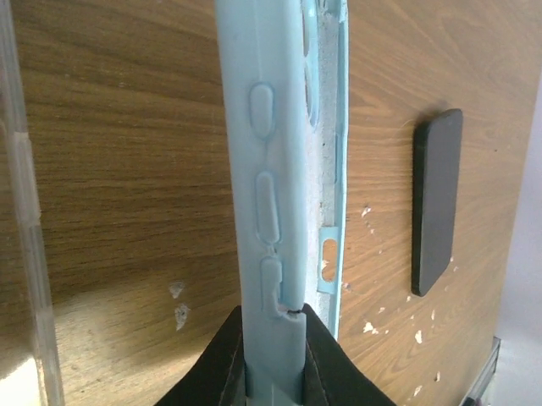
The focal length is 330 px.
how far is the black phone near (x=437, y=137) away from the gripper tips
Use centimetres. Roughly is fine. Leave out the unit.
20
